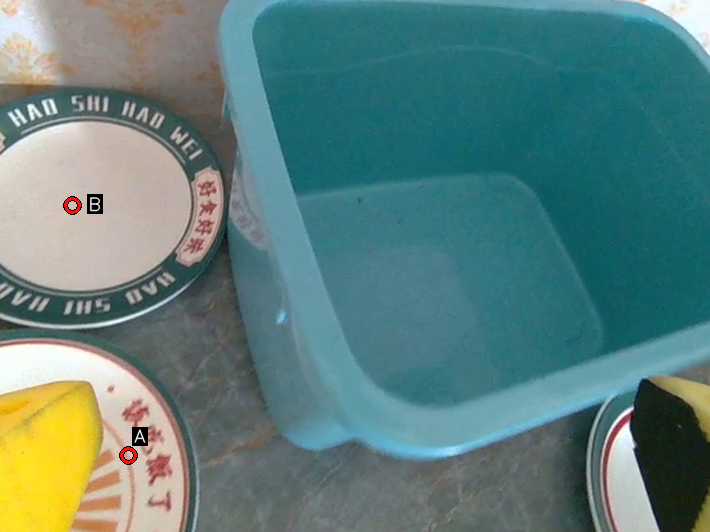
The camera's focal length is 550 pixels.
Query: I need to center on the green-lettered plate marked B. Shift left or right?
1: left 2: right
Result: 1
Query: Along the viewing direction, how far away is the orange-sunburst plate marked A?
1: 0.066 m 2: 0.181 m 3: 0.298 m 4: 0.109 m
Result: 3
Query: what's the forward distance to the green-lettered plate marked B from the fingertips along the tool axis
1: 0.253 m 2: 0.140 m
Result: 1
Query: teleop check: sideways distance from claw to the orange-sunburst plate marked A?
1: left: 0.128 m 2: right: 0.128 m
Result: 1
